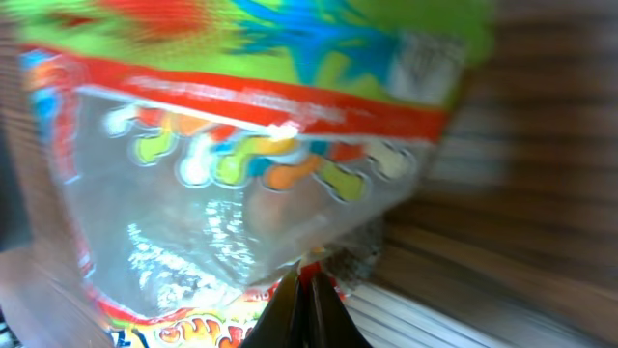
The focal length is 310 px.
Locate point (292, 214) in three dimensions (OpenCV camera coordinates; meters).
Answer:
(-0.004, 0.013, 0.101)

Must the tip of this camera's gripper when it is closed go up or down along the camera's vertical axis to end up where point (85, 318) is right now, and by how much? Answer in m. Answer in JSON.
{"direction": "down", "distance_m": 0.087}

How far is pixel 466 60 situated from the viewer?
0.229ft

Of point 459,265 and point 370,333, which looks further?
point 370,333

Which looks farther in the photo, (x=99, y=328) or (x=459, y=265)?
(x=99, y=328)

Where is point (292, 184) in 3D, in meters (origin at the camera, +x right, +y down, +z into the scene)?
(-0.004, 0.004, 0.098)

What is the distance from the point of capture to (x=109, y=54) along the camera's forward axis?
0.142 metres

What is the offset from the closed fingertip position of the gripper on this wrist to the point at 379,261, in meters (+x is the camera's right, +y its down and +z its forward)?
(0.022, -0.008, 0.000)

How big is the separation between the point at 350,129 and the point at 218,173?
54 millimetres

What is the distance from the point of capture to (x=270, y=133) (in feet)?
0.324

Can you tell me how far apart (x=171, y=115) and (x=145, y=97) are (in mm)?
18

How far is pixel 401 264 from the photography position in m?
0.091

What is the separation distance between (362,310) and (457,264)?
36 millimetres

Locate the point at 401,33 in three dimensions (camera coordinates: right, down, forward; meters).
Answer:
(0.022, -0.033, 0.073)

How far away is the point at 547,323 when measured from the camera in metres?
0.073

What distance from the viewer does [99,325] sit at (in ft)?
0.797

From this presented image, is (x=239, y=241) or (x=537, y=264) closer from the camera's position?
(x=537, y=264)

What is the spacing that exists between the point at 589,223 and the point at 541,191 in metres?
0.010

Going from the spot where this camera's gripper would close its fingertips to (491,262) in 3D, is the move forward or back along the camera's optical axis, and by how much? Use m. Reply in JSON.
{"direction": "back", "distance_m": 0.018}

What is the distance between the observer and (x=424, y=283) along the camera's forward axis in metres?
0.088

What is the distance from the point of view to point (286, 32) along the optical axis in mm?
89

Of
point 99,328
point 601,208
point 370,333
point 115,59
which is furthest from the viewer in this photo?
point 99,328

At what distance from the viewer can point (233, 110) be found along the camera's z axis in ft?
0.344

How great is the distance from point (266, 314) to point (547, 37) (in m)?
0.080

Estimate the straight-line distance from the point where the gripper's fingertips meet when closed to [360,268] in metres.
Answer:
0.018

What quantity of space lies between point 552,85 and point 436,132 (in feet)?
0.079

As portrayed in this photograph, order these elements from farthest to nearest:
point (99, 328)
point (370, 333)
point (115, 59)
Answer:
point (99, 328), point (115, 59), point (370, 333)
